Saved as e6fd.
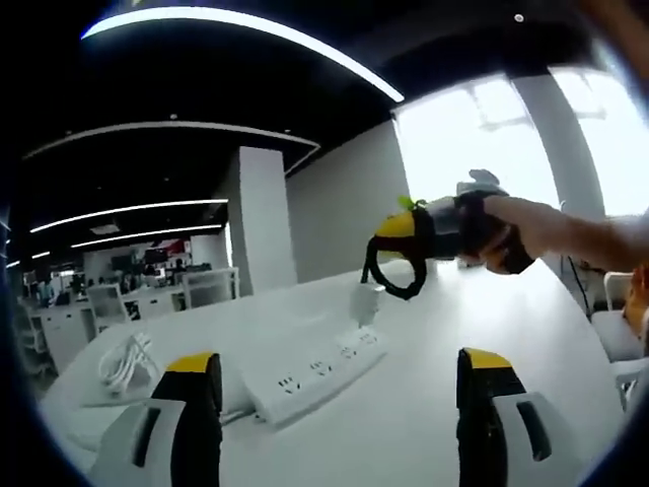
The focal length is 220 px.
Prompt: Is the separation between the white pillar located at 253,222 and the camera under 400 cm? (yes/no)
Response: yes

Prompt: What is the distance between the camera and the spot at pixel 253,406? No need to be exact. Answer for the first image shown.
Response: 18 cm

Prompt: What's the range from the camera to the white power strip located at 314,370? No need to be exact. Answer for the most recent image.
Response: 22 cm

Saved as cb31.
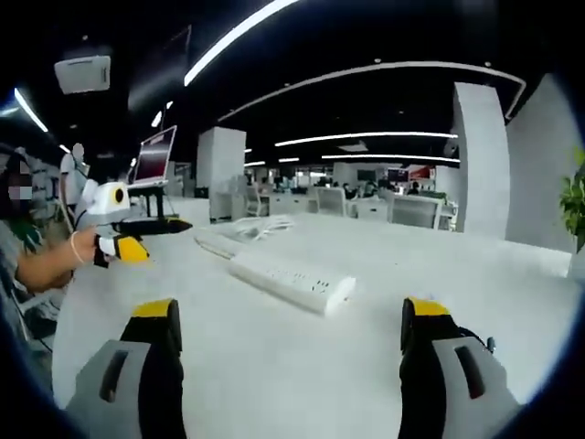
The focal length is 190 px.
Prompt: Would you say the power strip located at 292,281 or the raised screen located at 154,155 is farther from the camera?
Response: the raised screen

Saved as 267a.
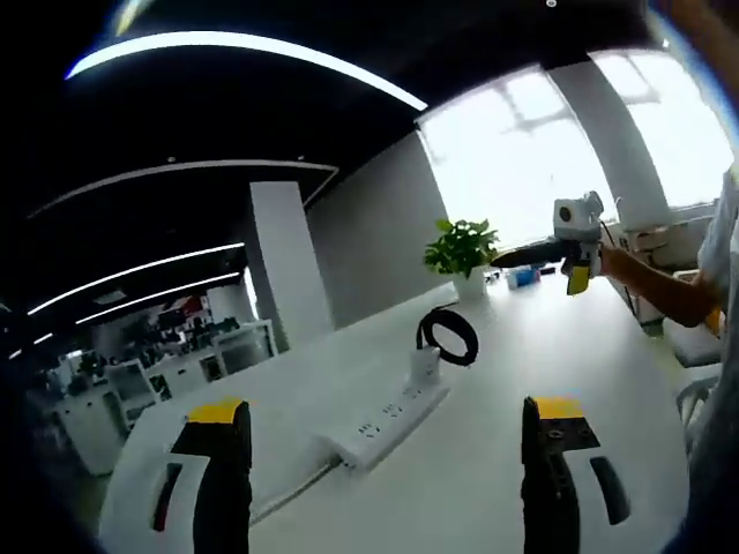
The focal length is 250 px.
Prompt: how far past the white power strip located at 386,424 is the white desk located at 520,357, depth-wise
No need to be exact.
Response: 9 cm

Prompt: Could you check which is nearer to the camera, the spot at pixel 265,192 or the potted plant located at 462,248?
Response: the potted plant located at 462,248

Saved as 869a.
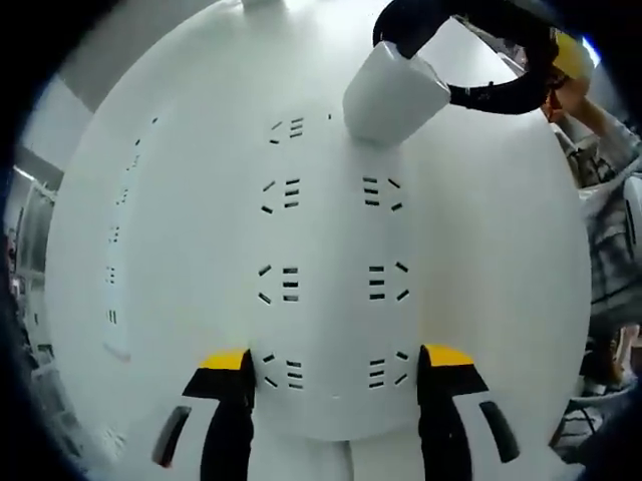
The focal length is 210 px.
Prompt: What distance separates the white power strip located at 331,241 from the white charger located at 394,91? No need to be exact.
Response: 7 cm

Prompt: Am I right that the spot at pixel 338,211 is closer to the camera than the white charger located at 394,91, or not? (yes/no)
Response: no

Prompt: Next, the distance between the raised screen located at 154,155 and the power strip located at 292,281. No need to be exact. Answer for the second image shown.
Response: 84 cm

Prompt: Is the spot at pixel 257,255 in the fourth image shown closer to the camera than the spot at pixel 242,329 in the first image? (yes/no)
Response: yes

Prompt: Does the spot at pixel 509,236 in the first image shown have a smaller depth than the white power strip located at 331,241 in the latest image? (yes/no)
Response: no

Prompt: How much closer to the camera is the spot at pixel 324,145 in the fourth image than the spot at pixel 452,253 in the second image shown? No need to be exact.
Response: 34 cm

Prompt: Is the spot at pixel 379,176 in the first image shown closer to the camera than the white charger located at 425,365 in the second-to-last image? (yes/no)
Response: no

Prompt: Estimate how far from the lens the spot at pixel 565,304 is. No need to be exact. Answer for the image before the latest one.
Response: 50 cm

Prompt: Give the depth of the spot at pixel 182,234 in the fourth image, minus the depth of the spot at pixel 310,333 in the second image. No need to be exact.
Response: -6 cm

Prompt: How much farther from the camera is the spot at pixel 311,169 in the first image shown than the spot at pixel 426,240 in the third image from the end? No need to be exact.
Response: 261 cm

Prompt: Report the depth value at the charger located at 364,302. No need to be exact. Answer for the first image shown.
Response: 27 cm

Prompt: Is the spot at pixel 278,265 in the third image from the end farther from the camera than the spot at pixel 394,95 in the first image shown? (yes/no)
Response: no

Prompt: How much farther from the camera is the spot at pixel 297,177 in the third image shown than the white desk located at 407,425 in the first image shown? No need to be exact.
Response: 285 cm

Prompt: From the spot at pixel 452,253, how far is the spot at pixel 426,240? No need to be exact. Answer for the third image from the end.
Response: 15 cm

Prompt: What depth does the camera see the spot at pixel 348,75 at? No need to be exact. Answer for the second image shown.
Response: 238 cm

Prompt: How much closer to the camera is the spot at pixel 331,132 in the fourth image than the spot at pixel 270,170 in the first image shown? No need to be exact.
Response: 289 cm

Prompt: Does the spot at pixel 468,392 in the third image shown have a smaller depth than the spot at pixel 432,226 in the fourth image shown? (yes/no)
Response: no

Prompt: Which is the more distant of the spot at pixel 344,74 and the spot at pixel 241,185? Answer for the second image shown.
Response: the spot at pixel 241,185

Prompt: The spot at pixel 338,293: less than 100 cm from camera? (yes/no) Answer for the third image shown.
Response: no

